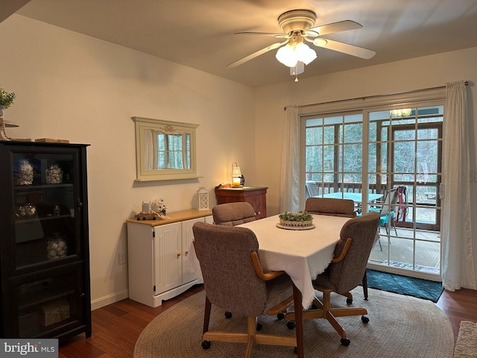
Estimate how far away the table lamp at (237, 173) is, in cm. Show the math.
Opposite edges: (236, 162), (236, 187)
True span ≈ 34.7 cm
Span in the image = 187 − 162 = 25 px
Focal length ≈ 330 px
Distance from the camera = focal length × true span / span in the image = 330 × 34.7 / 25 = 458.0 cm
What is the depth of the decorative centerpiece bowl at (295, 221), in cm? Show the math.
Opposite edges: (276, 225), (314, 224)
True span ≈ 32.5 cm
Span in the image = √((314 − 276)² + (225 − 224)²) = 38 px
Distance from the camera = focal length × true span / span in the image = 330 × 32.5 / 38 = 282.2 cm
